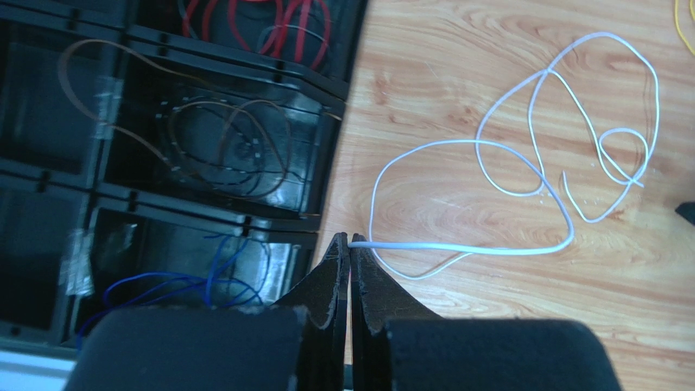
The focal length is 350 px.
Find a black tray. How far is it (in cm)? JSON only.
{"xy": [158, 91], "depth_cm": 31.4}
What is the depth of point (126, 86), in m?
0.270
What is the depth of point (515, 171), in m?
0.365
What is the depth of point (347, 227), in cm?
35.9
